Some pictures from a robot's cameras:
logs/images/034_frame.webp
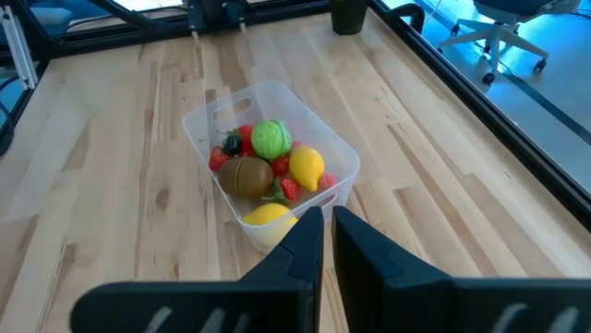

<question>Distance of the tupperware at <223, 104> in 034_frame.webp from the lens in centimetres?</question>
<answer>38.6 cm.</answer>
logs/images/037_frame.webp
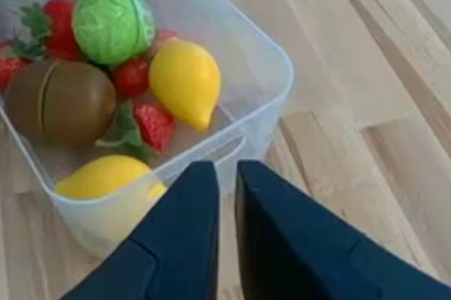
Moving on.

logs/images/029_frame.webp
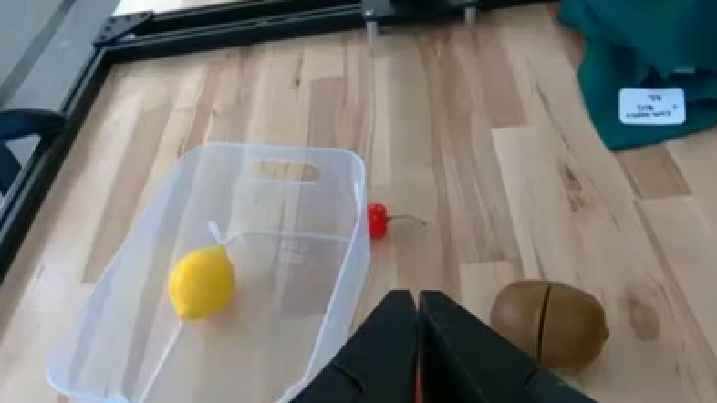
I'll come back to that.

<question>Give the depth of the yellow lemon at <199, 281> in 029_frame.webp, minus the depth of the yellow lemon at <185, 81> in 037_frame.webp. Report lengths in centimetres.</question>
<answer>8.7 cm.</answer>
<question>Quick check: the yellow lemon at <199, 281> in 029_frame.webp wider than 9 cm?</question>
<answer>No.</answer>
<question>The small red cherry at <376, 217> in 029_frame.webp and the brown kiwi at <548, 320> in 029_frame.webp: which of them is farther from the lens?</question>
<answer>The small red cherry.</answer>
